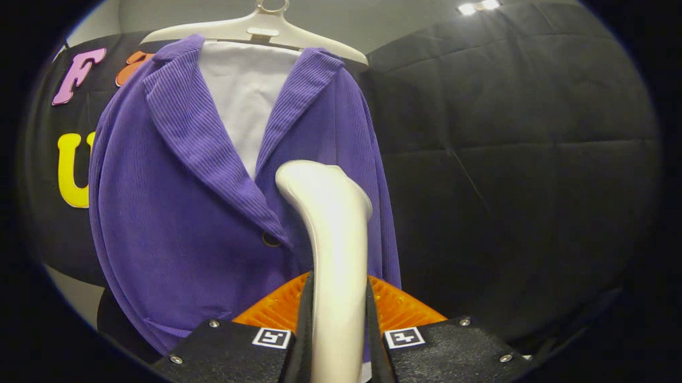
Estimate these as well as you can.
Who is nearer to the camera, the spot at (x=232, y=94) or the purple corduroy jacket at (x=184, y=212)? The purple corduroy jacket at (x=184, y=212).
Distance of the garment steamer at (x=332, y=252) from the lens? 129 millimetres.
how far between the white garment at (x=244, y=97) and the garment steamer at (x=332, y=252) 199 millimetres.
